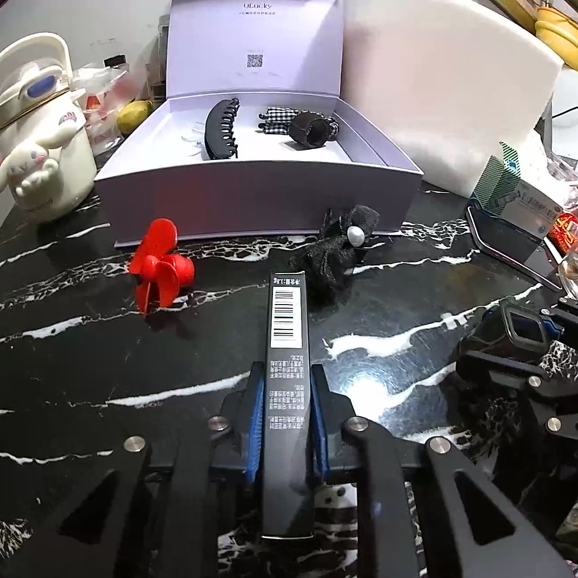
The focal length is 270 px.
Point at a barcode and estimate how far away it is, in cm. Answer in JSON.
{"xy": [286, 298], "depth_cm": 12.6}
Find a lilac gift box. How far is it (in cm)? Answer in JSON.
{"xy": [279, 187], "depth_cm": 16.0}
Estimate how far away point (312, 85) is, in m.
0.27
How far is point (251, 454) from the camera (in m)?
0.07
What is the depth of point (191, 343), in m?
0.14
